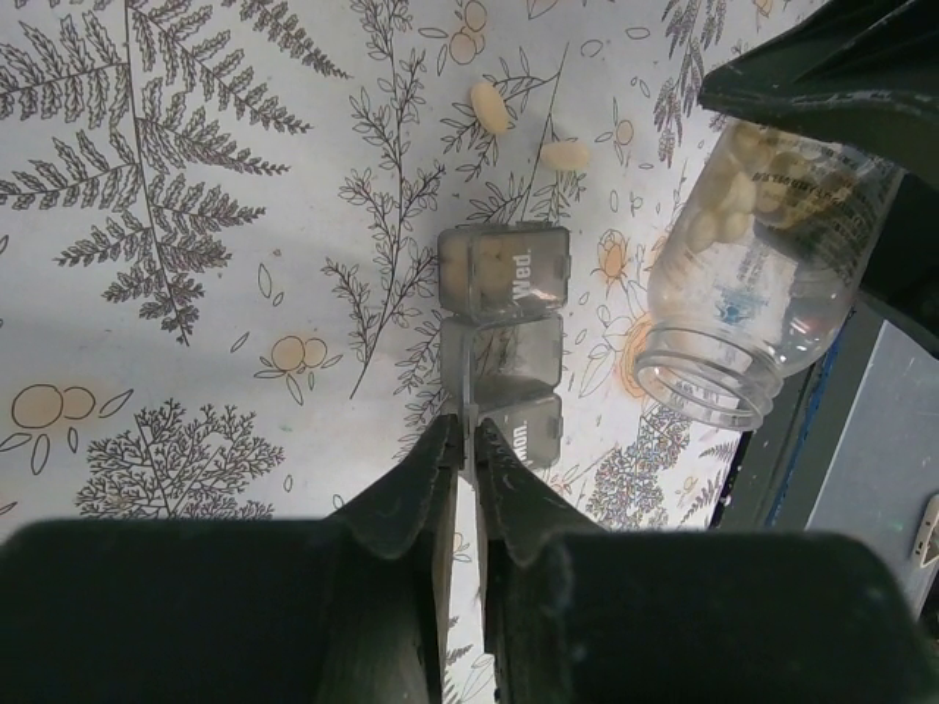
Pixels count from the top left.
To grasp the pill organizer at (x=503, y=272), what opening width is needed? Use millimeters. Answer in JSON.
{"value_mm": 28}

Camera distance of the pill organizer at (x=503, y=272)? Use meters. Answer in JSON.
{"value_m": 0.171}

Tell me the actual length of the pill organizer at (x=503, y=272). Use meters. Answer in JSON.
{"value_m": 0.042}

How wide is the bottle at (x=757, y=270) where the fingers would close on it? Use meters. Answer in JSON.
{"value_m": 0.048}

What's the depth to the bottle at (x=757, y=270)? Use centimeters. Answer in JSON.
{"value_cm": 14.2}

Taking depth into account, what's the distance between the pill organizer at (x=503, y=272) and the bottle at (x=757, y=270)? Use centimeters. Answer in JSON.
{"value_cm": 6.9}

